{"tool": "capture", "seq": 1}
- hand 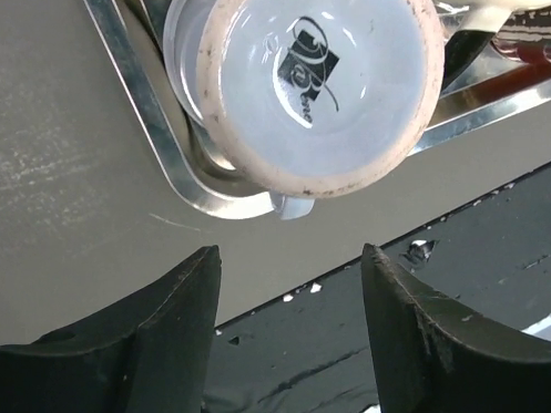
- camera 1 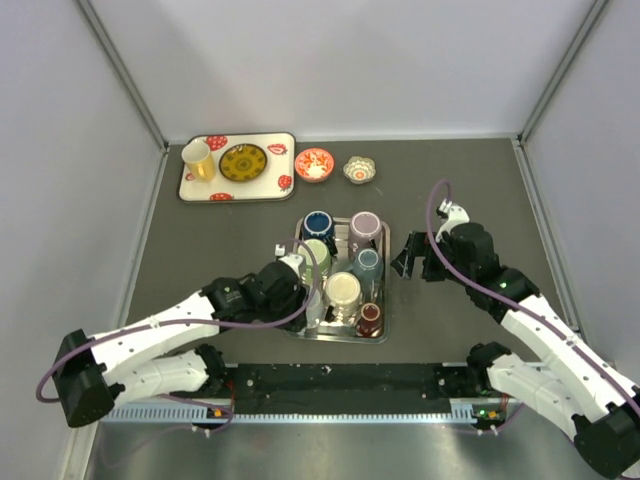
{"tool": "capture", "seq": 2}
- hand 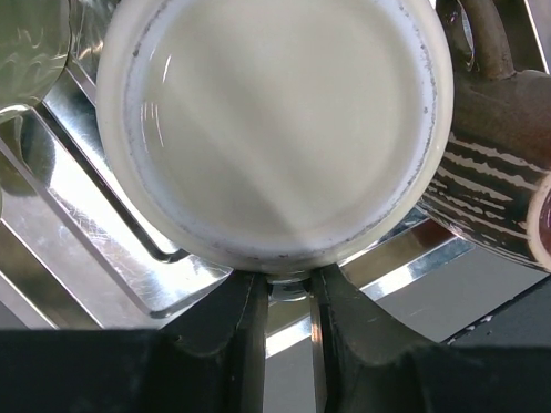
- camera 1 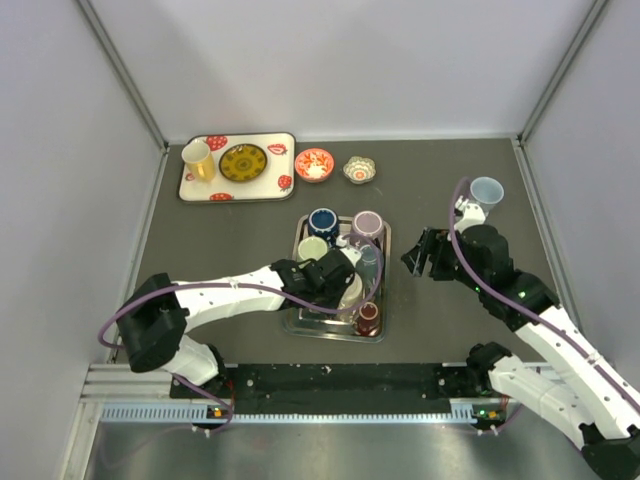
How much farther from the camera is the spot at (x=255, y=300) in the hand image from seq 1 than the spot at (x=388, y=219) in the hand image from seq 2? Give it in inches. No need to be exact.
6 inches
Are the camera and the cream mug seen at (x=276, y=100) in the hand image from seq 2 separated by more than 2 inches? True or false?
true
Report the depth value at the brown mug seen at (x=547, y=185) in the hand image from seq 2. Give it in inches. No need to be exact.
4 inches
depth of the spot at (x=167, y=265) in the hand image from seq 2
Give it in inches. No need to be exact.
8 inches
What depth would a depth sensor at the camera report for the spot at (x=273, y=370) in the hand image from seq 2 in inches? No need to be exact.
9 inches
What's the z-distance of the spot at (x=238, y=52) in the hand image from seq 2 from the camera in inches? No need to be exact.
4 inches
